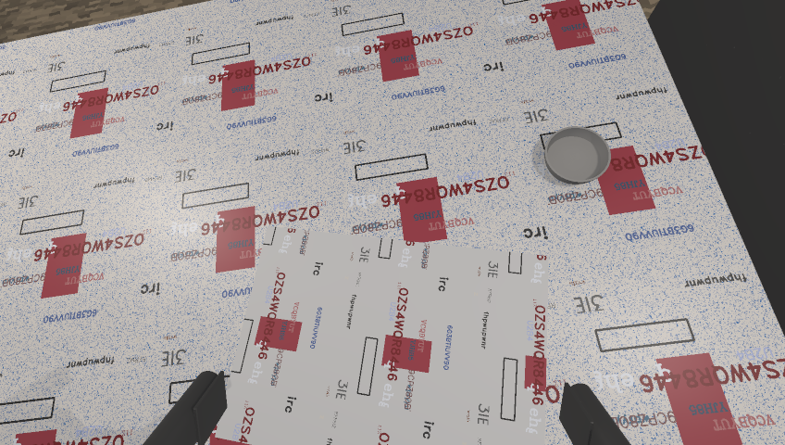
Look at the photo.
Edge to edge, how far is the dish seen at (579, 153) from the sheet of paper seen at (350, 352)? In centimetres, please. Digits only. 8
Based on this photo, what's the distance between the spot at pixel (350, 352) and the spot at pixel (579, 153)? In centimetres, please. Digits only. 31
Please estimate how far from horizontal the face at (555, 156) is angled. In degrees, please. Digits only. 0
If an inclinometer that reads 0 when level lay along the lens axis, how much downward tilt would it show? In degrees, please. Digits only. 71
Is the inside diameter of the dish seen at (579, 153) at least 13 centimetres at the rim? no
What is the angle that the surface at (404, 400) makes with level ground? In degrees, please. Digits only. 0
